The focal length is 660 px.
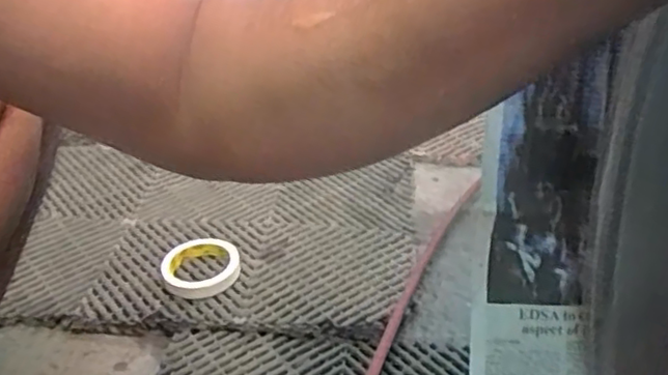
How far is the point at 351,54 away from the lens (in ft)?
0.757

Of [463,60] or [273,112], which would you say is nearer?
[463,60]

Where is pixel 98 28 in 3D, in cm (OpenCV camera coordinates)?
(-9.7, -6.5, 26.9)

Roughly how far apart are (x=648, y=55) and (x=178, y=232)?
0.655 meters

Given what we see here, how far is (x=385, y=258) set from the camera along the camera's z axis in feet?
2.811

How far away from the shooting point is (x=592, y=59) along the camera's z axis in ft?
1.253

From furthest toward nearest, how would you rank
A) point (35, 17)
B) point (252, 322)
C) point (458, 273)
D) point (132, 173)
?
point (132, 173), point (458, 273), point (252, 322), point (35, 17)

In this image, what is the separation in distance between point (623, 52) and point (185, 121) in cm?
25.5

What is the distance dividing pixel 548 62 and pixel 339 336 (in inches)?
22.77

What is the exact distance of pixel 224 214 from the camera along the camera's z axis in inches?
35.68

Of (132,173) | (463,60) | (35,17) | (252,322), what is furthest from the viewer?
(132,173)

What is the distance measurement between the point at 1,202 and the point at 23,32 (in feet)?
0.830

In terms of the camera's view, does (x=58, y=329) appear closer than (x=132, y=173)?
Yes

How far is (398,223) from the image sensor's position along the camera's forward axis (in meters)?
0.926

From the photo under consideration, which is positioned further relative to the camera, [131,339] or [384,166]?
[384,166]

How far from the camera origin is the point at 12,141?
464 mm

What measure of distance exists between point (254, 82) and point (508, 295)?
248 mm

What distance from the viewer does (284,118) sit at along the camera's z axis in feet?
0.867

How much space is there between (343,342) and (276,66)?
1.730 ft

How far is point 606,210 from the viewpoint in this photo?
1.388 feet

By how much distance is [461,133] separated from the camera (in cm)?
109.4

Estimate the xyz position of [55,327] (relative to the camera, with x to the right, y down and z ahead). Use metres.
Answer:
(-0.324, 0.164, 0.765)

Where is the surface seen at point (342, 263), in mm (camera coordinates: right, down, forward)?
(11, 98, 844)
